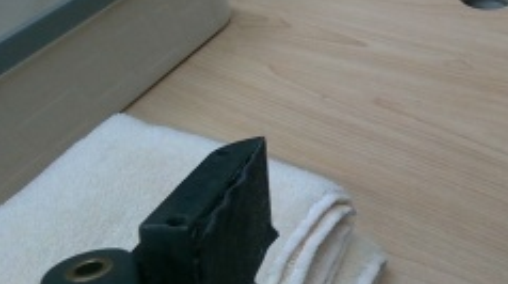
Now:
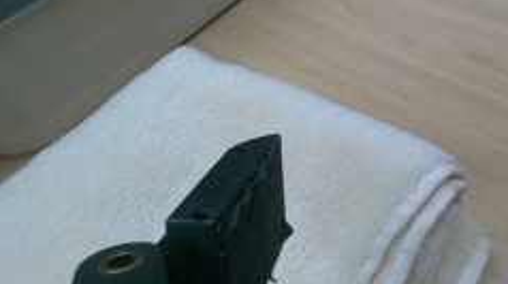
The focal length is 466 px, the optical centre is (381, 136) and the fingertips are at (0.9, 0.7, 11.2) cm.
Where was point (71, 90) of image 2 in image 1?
[17, 160]
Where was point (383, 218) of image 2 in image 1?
[282, 241]
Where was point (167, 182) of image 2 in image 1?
[101, 229]
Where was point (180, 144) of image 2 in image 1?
[112, 196]
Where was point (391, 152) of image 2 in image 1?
[288, 187]
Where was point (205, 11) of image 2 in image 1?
[144, 80]
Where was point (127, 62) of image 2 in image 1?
[69, 132]
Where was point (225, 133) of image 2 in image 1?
[152, 184]
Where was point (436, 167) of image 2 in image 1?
[324, 196]
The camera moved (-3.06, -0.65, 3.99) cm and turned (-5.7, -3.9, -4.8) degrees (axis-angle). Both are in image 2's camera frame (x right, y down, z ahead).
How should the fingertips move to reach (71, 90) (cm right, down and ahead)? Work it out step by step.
Same point in image 1: (17, 160)
Lens distortion: small
With the camera's turn undone = (17, 160) rotated by (5.7, 3.9, 4.8) degrees = (66, 86)
Parallax in x = 66 − 71 = -5 px, too small to triangulate
Estimated depth ≈ 23.8 cm
Right of the camera ≈ -16.0 cm
Down from the camera ≈ -2.3 cm
Offset = (right, down, depth) − fingertips = (-16.0, -2.3, 23.8) − (0.9, 0.7, 11.2) = (-16.9, -3.0, 12.6) cm
Would closing now pinch that exact spot? no
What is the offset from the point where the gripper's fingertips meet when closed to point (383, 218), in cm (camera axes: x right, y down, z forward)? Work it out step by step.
Same point in image 1: (282, 241)
Lens distortion: small
With the camera's turn undone = (282, 241) rotated by (5.7, 3.9, 4.8) degrees = (310, 185)
Parallax in x = 310 − 383 = -73 px
Pixels from centre = 310 − 381 = -71 px
Depth = (focal length × move right − pixels from centre × move ahead) / parallax = (466 × (-3.06) − (-71) × 3.99) / (-73) = (-1425.96 − (-283.29)) / (-73) = -1142.67 / (-73) = 15.7 cm
Right of the camera = (x − centre x) × depth / focal length = (383 − 381) × 15.7 / 466 = 0.1 cm
Down from the camera = (y − centre y) × depth / focal length = (218 − 136) × 15.7 / 466 = 2.8 cm
Offset = (right, down, depth) − fingertips = (0.1, 2.8, 15.7) − (0.9, 0.7, 11.2) = (-0.8, 2.1, 4.5) cm
Would closing now pinch that exact spot? no
